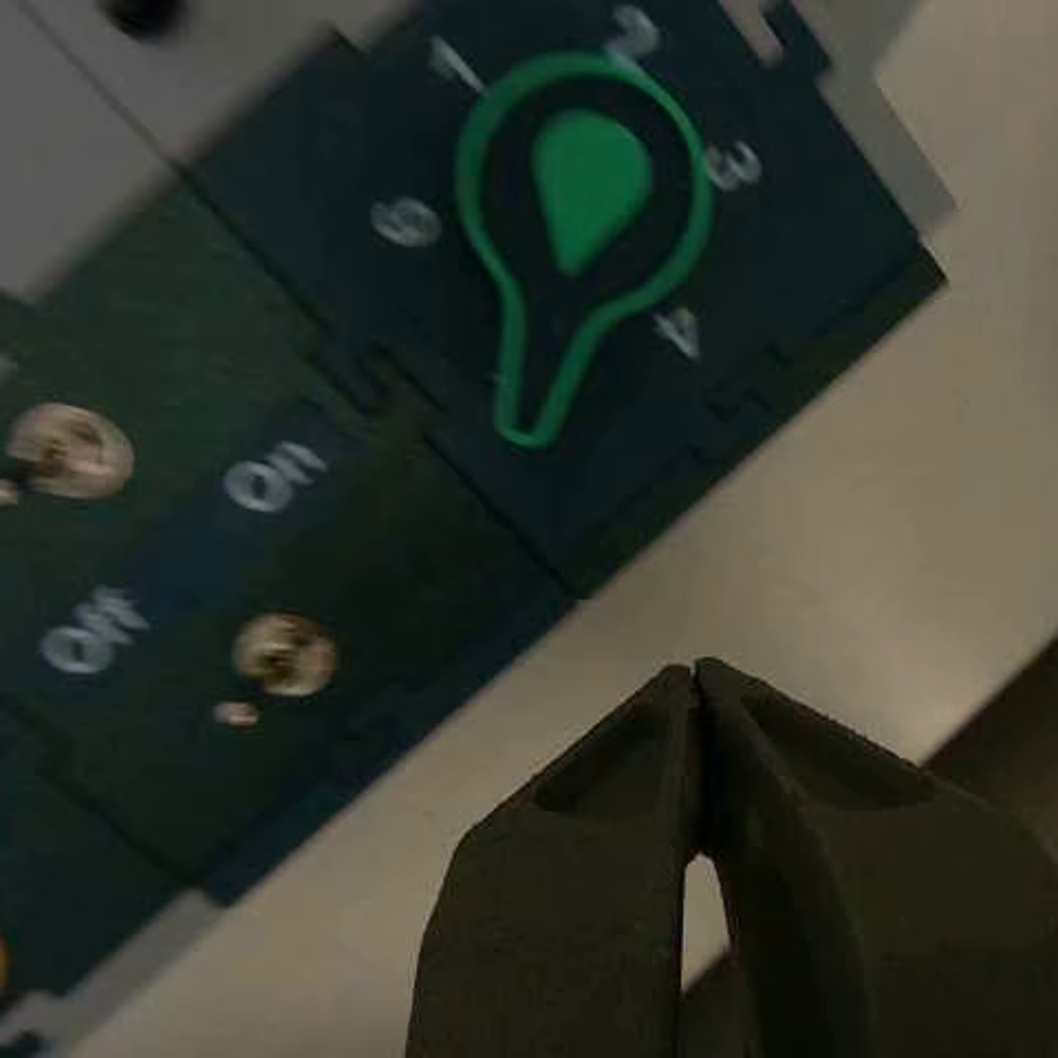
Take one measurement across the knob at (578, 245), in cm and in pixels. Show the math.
Real size: about 4.0 cm
Opposite edges: (479, 262), (711, 223)
Apparent size = sqrt((711 - 479)^2 + (262 - 223)^2) = 235 px
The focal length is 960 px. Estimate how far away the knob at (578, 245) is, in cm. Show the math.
Distance = focal length * real size / apparent size = 960 * 4.0 / 235 = 16.3 cm
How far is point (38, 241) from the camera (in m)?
0.166
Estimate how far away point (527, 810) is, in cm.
8.8
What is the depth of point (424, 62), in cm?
16.9
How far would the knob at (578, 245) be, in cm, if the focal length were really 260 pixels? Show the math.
Distance = focal length * real size / apparent size = 260 * 4.0 / 235 = 4.4 cm
